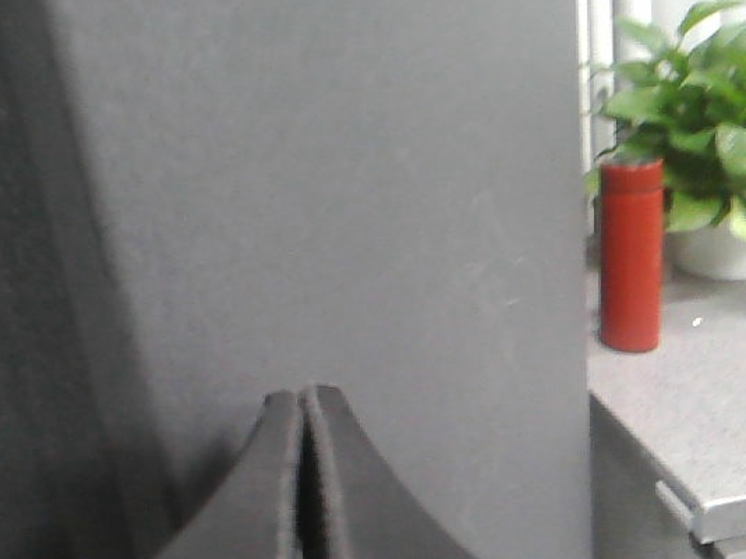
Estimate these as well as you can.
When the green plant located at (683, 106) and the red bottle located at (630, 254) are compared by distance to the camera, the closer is the red bottle.
